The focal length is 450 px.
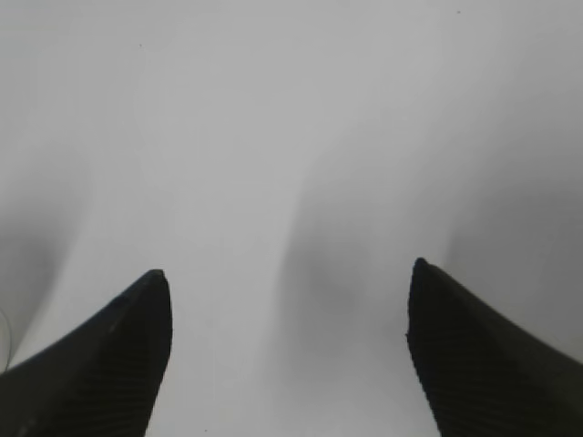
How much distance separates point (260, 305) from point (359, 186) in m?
0.07

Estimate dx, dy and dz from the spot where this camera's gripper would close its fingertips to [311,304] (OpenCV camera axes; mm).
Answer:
(8, 16, 60)

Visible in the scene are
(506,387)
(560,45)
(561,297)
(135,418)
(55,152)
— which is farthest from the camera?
(55,152)

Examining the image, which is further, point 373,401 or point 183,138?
point 183,138

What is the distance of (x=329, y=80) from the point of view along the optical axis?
8.80 inches

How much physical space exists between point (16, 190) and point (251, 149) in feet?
0.47

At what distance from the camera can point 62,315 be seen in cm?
21.5

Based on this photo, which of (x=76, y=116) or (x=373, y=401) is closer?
(x=373, y=401)

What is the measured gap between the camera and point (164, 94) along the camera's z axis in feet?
0.83

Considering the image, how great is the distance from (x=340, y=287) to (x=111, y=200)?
130 mm

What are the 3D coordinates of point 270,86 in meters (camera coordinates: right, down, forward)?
(-0.012, -0.060, 0.233)

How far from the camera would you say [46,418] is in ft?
0.20

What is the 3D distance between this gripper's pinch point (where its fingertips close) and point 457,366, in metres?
0.05

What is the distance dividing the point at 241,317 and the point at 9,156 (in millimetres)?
186

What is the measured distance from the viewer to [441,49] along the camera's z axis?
21.2cm

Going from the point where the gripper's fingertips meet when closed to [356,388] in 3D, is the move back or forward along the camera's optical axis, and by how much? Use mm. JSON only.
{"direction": "forward", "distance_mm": 42}

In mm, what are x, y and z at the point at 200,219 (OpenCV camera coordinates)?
(-44, 8, 213)

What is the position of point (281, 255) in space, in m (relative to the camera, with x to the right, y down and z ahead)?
(-0.005, 0.023, 0.193)

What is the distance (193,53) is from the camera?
0.850 feet

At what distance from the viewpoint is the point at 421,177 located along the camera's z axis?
18.9 cm

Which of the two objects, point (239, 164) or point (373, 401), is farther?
point (239, 164)

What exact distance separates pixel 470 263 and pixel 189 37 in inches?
7.88

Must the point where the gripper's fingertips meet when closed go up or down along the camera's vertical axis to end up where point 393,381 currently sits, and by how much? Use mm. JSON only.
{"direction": "down", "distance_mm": 39}

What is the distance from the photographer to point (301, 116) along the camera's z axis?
0.722ft

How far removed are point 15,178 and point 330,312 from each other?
0.667ft

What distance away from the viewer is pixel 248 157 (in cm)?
21.9

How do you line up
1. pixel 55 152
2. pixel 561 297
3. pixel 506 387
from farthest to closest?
pixel 55 152, pixel 561 297, pixel 506 387
